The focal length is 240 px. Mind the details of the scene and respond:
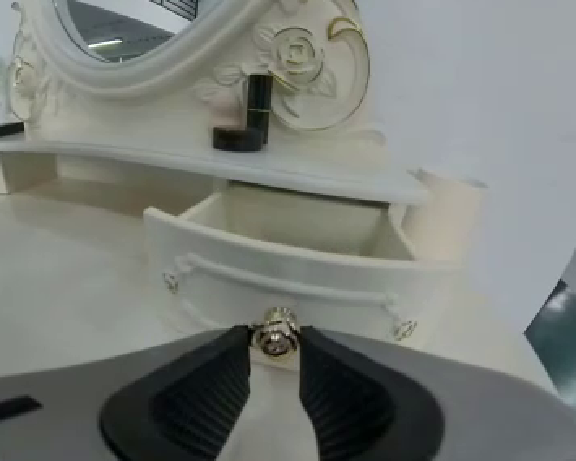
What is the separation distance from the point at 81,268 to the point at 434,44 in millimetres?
448

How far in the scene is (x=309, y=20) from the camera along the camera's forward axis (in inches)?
8.60

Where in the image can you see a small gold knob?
[276, 335]

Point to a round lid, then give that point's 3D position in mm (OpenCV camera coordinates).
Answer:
[236,140], at (-47, -82, 210)

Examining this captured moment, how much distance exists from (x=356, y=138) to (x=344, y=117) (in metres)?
0.029

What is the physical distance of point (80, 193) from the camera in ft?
0.967

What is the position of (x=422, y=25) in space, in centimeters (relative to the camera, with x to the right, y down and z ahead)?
(16.4, -23.7, 21.3)

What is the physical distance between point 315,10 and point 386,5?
3.32 inches

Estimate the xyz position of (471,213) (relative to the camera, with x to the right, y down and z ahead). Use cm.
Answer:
(18.5, -1.4, 21.6)

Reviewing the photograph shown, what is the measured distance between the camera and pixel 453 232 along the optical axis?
0.738 feet

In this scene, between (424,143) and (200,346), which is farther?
(424,143)

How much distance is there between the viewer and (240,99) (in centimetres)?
24.7

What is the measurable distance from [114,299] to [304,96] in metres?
0.279

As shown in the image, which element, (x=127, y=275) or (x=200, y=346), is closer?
(x=200, y=346)

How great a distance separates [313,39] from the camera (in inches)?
8.68

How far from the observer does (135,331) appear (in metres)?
0.145

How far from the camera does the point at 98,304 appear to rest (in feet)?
0.506

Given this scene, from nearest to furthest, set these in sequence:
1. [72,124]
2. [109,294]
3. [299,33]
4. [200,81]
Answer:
[109,294], [299,33], [200,81], [72,124]

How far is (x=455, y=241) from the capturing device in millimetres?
229
